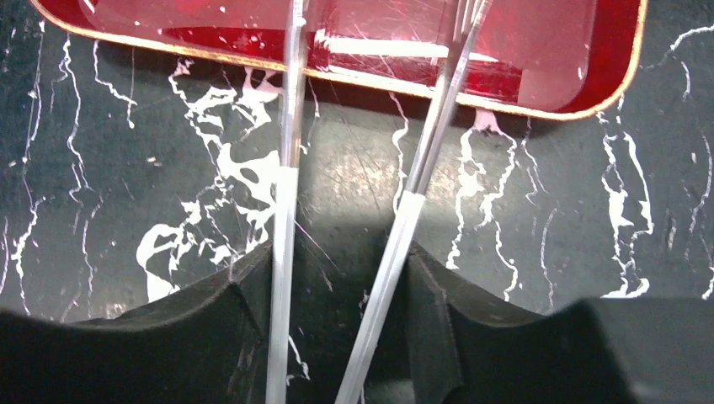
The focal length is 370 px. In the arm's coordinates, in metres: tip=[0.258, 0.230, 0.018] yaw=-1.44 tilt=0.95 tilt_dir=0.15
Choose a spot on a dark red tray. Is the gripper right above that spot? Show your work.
Dark red tray: pixel (556, 52)
Spot straight below the gripper: (339, 248)
Offset right in the picture ≈ 0.096 m
Offset up in the picture ≈ 0.084 m
Picture right, in the arm's axes = (cos(yaw), sin(yaw)) = (cos(-1.44), sin(-1.44)) = (0.130, -0.991)
Picture up, in the arm's axes = (-sin(yaw), cos(yaw)) = (0.991, 0.130)
Move = offset right * picture right + offset up * picture up = 0.096 * (0.130, -0.991) + 0.084 * (0.991, 0.130) = (0.096, -0.084) m
New position = tip + move = (0.258, 0.230) + (0.096, -0.084) = (0.354, 0.146) m
Length of the move = sqrt(0.096^2 + (-0.084)^2) = 0.128 m
Lined up (within 0.02 m)? 0.128 >= 0.02, so no
